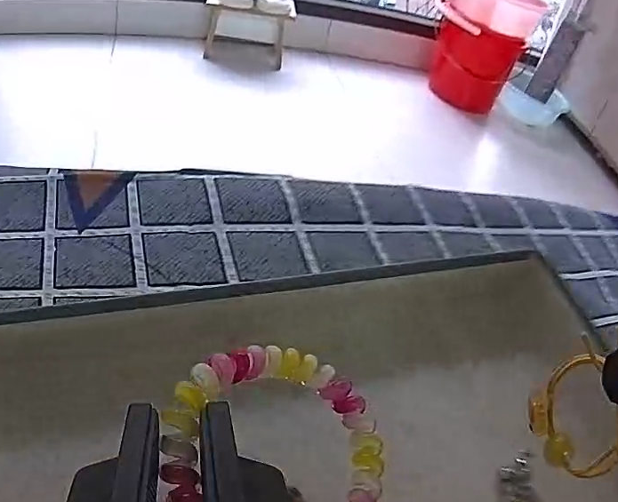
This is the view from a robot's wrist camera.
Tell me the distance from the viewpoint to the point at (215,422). 108 millimetres
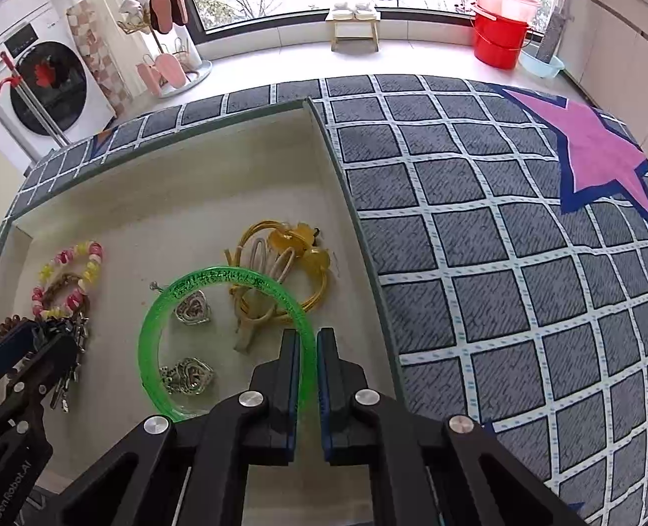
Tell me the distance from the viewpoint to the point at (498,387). 117 millimetres
